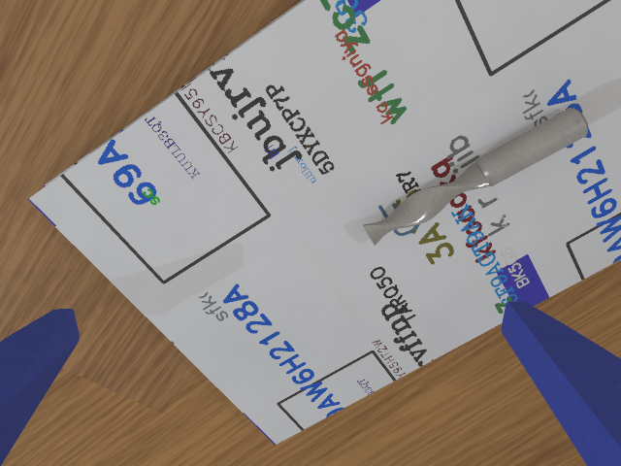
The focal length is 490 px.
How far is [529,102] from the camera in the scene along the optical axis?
0.580 feet

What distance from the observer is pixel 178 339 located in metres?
0.209

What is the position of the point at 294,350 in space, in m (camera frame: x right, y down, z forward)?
(-0.007, 0.052, 0.217)

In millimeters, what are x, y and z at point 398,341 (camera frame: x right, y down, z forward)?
(39, 48, 219)

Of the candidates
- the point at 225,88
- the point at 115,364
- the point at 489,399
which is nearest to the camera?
the point at 225,88

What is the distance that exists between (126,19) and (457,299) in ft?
0.550

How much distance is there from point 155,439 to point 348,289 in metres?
0.135

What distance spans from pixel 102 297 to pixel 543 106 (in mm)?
193

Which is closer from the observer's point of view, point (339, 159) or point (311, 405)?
point (339, 159)

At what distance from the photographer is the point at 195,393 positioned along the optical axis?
242 mm

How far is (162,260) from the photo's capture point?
19.2cm

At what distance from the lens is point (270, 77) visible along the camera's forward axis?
166 mm

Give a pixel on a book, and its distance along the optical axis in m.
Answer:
[335,155], 0.180 m

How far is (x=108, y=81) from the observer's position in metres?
0.176

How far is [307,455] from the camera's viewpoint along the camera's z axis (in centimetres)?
26.7

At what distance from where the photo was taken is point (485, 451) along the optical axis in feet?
0.909

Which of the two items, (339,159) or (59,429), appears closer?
(339,159)
